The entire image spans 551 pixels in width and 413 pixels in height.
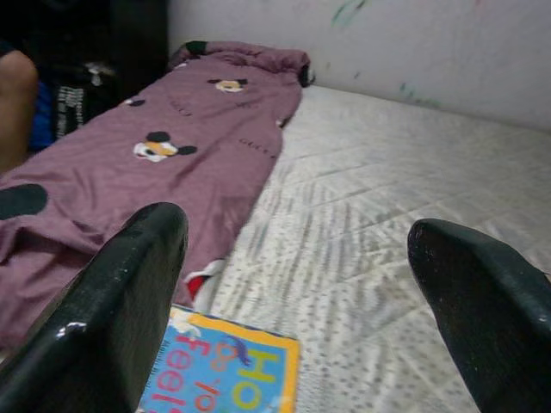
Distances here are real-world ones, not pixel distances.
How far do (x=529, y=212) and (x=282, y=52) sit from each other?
91.0 centimetres

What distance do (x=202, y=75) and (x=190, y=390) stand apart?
1.017m

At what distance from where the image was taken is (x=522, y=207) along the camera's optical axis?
803 millimetres

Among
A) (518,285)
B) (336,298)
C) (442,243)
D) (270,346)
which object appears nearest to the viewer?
(518,285)

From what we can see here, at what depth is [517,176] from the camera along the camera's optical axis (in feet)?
3.045

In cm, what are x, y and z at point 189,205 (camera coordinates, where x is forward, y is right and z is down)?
(59.5, -14.7, -0.3)

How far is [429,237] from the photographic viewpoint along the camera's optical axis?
0.090m

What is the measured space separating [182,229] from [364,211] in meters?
0.641

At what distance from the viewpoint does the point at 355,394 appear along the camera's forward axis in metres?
0.405

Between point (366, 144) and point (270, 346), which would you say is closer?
point (270, 346)

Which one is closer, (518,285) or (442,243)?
(518,285)

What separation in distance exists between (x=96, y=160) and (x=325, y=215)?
1.521 ft

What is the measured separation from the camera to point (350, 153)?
905mm

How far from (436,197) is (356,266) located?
33.1 cm

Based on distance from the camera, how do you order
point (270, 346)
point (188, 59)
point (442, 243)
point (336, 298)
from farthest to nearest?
1. point (188, 59)
2. point (336, 298)
3. point (270, 346)
4. point (442, 243)

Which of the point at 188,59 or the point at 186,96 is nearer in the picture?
the point at 186,96

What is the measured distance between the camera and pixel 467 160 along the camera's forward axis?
97.0cm

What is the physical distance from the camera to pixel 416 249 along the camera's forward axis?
0.319ft

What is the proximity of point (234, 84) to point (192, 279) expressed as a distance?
805 mm

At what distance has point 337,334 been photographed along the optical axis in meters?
0.468

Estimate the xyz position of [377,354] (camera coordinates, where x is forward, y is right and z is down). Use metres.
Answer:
(0.450, 0.132, 0.192)

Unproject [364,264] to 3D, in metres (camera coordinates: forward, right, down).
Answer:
(0.581, 0.148, 0.096)

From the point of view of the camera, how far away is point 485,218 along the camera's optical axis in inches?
29.13
